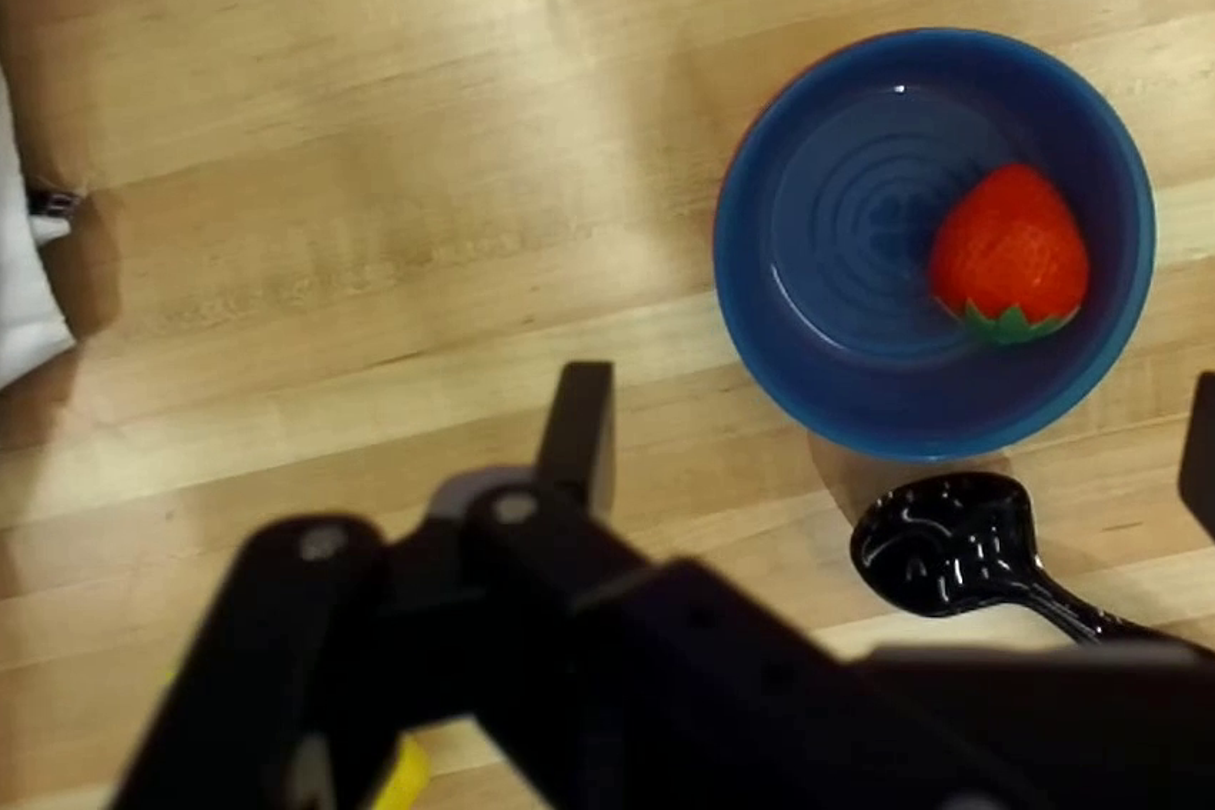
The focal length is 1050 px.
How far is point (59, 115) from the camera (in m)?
0.331
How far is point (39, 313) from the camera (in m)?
0.328
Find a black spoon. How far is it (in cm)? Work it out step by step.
Location: (950, 546)
Endpoints: (1000, 604), (1019, 483)
Apparent size = sqrt((1019 - 1000)^2 + (604 - 483)^2) = 122 px
Actual size: about 4.3 cm
Distance = focal length * actual size / apparent size = 1050 * 4.3 / 122 = 37.0 cm
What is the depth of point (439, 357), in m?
0.351
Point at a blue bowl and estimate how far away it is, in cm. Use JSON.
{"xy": [857, 212], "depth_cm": 32.2}
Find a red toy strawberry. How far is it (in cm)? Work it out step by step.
Location: (1012, 246)
Endpoints: (956, 206), (1069, 319)
Apparent size = sqrt((1069 - 956)^2 + (319 - 206)^2) = 160 px
Actual size: about 4.4 cm
Distance = focal length * actual size / apparent size = 1050 * 4.4 / 160 = 28.9 cm
